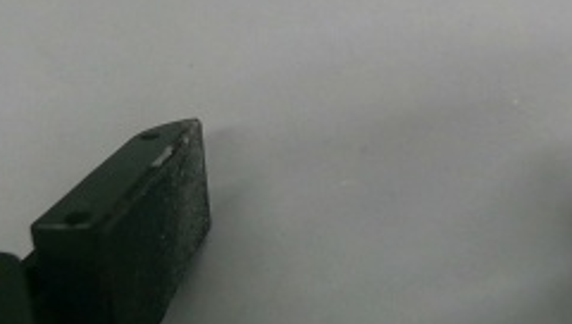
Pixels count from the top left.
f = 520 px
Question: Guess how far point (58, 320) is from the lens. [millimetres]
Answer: 74 mm.

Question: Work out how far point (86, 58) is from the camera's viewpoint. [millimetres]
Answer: 154 mm.

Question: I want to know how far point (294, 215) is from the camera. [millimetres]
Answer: 133 mm.

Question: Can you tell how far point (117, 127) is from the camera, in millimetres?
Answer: 147 mm.

